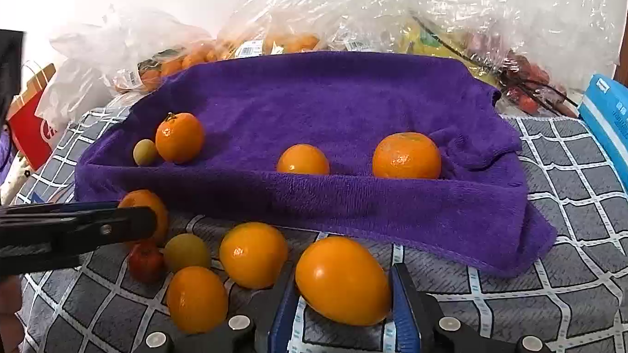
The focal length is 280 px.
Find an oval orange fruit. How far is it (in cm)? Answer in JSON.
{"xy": [342, 280], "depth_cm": 9.9}
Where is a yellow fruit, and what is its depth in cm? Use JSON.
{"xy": [186, 251], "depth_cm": 13.2}
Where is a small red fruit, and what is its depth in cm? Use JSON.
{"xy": [145, 262], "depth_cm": 12.9}
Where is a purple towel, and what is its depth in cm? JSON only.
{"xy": [339, 100], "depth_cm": 26.5}
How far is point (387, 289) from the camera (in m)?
0.105
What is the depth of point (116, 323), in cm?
11.2
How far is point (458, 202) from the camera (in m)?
0.132
